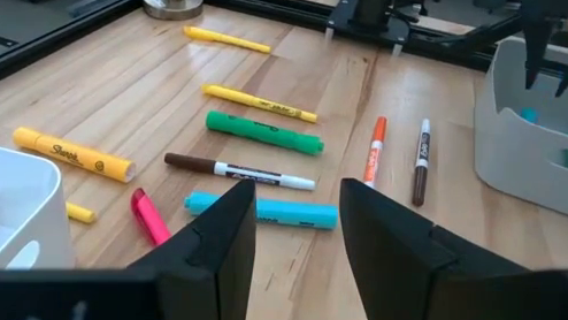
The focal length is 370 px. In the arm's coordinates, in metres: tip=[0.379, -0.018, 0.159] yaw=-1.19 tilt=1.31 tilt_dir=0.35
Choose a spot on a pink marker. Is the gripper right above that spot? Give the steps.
Pink marker: at (147, 216)
Going straight down, the gripper lands: below the image
Error right in the image ≈ -0.084 m
Error up in the image ≈ 0.119 m
Image right, in the arm's axes = (cos(yaw), sin(yaw)) = (cos(-1.19), sin(-1.19)) = (0.372, -0.928)
Image up, in the arm's axes = (-sin(yaw), cos(yaw)) = (0.928, 0.372)
Move = error right × image right + error up × image up = -0.084 × (0.372, -0.928) + 0.119 × (0.928, 0.372) = (0.079, 0.122) m
Goal = tip + move = (0.379, -0.018) + (0.079, 0.122) = (0.458, 0.104) m
Distance to move = √(0.079² + 0.122²) = 0.145 m
Lined up (within 0.02 m)? 0.145 ≥ 0.02, so no
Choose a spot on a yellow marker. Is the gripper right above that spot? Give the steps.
Yellow marker: at (224, 93)
Going straight down, the gripper lands: below the image
Error right in the image ≈ -0.043 m
Error up in the image ≈ 0.303 m
Image right, in the arm's axes = (cos(yaw), sin(yaw)) = (cos(-1.19), sin(-1.19)) = (0.372, -0.928)
Image up, in the arm's axes = (-sin(yaw), cos(yaw)) = (0.928, 0.372)
Move = error right × image right + error up × image up = -0.043 × (0.372, -0.928) + 0.303 × (0.928, 0.372) = (0.265, 0.153) m
Goal = tip + move = (0.379, -0.018) + (0.265, 0.153) = (0.644, 0.135) m
Distance to move = √(0.265² + 0.153²) = 0.306 m
Lined up (within 0.02 m)? 0.306 ≥ 0.02, so no
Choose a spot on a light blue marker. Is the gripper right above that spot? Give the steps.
Light blue marker: at (314, 215)
Going straight down, the gripper lands: below the image
Error right in the image ≈ 0.046 m
Error up in the image ≈ 0.128 m
Image right, in the arm's axes = (cos(yaw), sin(yaw)) = (cos(-1.19), sin(-1.19)) = (0.372, -0.928)
Image up, in the arm's axes = (-sin(yaw), cos(yaw)) = (0.928, 0.372)
Move = error right × image right + error up × image up = 0.046 × (0.372, -0.928) + 0.128 × (0.928, 0.372) = (0.136, 0.005) m
Goal = tip + move = (0.379, -0.018) + (0.136, 0.005) = (0.515, -0.013) m
Distance to move = √(0.136² + 0.005²) = 0.136 m
Lined up (within 0.02 m)? 0.136 ≥ 0.02, so no
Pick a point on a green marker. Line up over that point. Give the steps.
Green marker: at (260, 131)
Going straight down, the gripper lands: below the image
Error right in the image ≈ 0.000 m
Error up in the image ≈ 0.231 m
Image right, in the arm's axes = (cos(yaw), sin(yaw)) = (cos(-1.19), sin(-1.19)) = (0.372, -0.928)
Image up, in the arm's axes = (-sin(yaw), cos(yaw)) = (0.928, 0.372)
Move = error right × image right + error up × image up = 0.000 × (0.372, -0.928) + 0.231 × (0.928, 0.372) = (0.214, 0.086) m
Goal = tip + move = (0.379, -0.018) + (0.214, 0.086) = (0.593, 0.068) m
Distance to move = √(0.214² + 0.086²) = 0.231 m
Lined up to begin with (within 0.02 m)? 0.231 ≥ 0.02, so no
